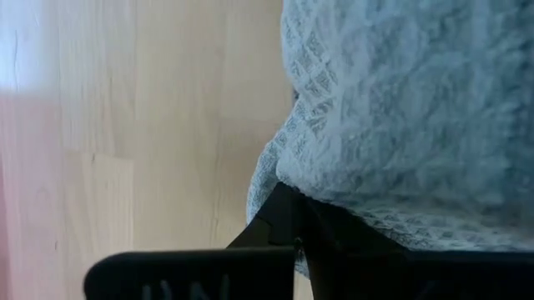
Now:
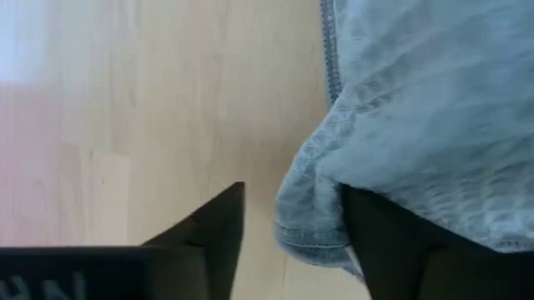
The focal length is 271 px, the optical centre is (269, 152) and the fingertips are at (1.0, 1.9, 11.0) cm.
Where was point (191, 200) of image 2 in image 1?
[197, 202]
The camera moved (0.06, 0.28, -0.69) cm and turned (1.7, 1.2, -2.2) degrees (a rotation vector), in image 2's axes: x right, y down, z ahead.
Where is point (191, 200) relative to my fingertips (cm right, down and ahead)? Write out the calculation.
Same point in image 1: (197, 202)
Lens distortion: small
Corrected for the turn = (197, 202) rotated by (-1.7, -1.2, 2.2) degrees = (188, 208)
Disparity in y = 208 − 200 = 8 px, too small to triangulate
Depth by eye ≈ 14.5 cm
Right of the camera = (x − centre x) × depth / focal length = (191 − 269) × 14.5 / 271 = -4.2 cm
Down from the camera = (y − centre y) × depth / focal length = (200 − 152) × 14.5 / 271 = 2.6 cm
From the fingertips = (right, down, depth) − fingertips = (-4.2, 2.6, 14.5) − (1.0, 1.9, 11.0) = (-5.2, 0.7, 3.5) cm
Is that point where the fingertips would close? no
